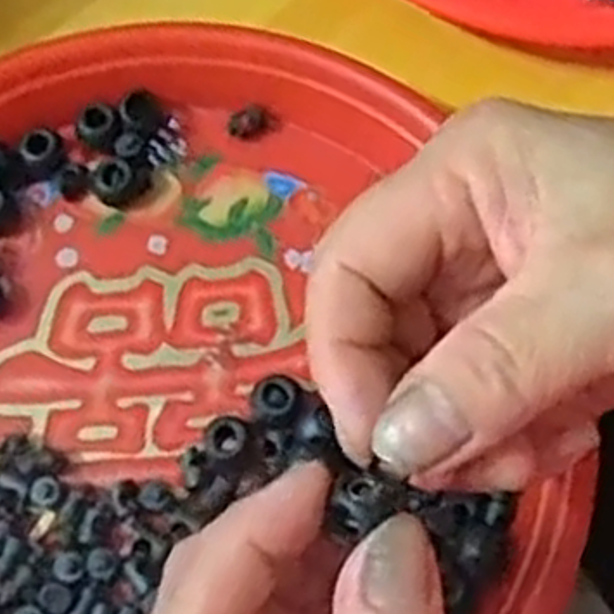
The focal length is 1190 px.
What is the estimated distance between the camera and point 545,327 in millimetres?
221

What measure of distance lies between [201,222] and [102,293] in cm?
3.8

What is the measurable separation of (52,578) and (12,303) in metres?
0.087

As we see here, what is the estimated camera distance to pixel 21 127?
1.241ft

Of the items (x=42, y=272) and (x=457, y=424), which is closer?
(x=457, y=424)

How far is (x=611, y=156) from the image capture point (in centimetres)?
23.1

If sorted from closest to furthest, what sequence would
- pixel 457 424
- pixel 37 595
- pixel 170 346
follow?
1. pixel 457 424
2. pixel 37 595
3. pixel 170 346

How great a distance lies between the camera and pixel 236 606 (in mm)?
230

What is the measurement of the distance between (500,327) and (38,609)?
0.168 metres

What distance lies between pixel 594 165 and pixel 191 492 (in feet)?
0.542

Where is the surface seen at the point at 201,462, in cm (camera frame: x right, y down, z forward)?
(-3.0, 4.4, 34.8)

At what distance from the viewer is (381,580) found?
9.26 inches

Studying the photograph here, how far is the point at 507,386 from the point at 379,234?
1.64 inches

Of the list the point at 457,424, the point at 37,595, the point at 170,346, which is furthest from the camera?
the point at 170,346

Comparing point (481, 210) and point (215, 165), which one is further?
point (215, 165)

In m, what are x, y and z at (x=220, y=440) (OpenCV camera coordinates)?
(-0.025, 0.038, 0.348)

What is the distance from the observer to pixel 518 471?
9.54 inches

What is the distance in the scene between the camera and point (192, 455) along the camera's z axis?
0.349m

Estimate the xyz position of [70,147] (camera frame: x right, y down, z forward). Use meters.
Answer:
(-0.077, -0.052, 0.384)

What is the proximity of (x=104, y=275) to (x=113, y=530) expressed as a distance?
0.263ft

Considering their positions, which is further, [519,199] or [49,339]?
[49,339]

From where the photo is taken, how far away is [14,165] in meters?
0.378

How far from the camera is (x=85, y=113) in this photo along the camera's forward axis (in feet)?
1.250
